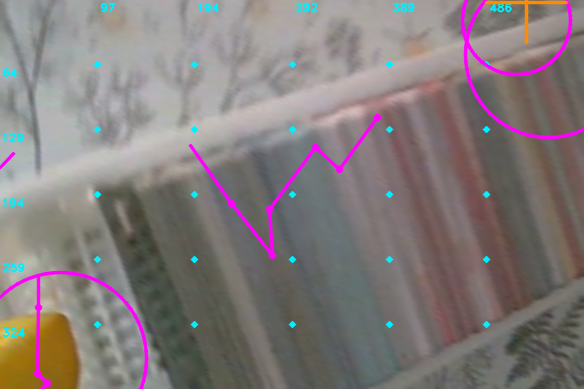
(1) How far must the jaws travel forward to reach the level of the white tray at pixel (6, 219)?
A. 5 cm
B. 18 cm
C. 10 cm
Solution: C. 10 cm
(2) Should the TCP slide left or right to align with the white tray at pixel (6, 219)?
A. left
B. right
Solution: A. left
